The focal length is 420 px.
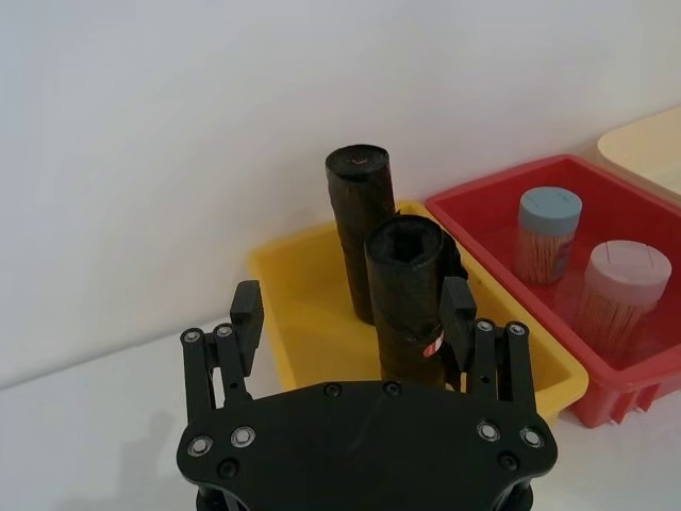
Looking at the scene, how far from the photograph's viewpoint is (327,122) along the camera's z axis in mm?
348

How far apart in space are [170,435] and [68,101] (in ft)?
0.835

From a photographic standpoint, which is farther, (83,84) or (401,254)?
(83,84)

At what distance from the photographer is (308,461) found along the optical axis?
10.2 cm

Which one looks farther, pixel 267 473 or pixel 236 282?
pixel 236 282

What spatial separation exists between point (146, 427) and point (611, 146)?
0.551 meters

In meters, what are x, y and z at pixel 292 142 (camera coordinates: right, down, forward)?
(-0.039, -0.095, 0.345)

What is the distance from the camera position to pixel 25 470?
0.330 metres

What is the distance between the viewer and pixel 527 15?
365mm

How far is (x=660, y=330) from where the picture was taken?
0.342 meters

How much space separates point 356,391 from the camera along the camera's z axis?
11.9 cm

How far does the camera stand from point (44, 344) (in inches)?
14.52

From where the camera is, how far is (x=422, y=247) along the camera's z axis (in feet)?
0.719

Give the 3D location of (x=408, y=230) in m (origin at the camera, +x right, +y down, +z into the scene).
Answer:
(0.037, -0.014, 0.226)

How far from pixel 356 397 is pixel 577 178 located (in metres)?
0.433

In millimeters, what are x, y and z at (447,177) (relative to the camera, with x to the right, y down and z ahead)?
(111, -82, 431)

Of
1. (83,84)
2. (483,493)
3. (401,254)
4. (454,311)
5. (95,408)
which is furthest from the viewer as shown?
(95,408)

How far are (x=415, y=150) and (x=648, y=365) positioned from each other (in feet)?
0.821

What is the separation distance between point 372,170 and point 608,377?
0.645 ft

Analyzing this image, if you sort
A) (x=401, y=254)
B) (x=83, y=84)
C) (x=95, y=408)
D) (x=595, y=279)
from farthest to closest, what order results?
1. (x=95, y=408)
2. (x=595, y=279)
3. (x=83, y=84)
4. (x=401, y=254)

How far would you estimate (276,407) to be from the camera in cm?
11.6

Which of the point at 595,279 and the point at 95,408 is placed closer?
the point at 595,279

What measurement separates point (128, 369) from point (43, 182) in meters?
0.183
